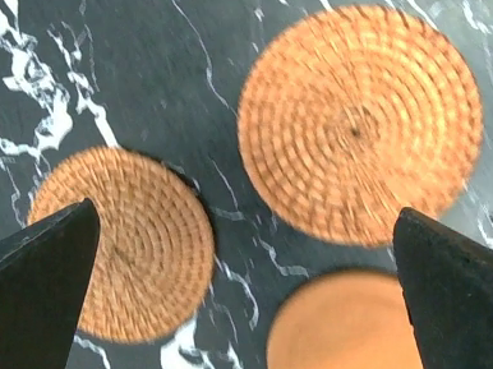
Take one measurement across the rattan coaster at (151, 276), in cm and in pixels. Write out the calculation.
Actual size ~ 9.9 cm
Edges: (84, 151), (172, 330)
Size in pixels = sqrt((172 - 84)**2 + (330 - 151)**2) = 199 px
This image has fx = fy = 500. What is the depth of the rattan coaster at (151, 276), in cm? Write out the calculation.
Distance from the camera = focal length * actual size / size in pixels = 500 * 9.9 / 199 = 24.9 cm
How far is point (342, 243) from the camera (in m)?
0.236
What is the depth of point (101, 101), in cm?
24.6
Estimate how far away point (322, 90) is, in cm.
22.4
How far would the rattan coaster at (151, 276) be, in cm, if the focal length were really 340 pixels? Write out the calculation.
Distance from the camera = focal length * actual size / size in pixels = 340 * 9.9 / 199 = 16.9 cm
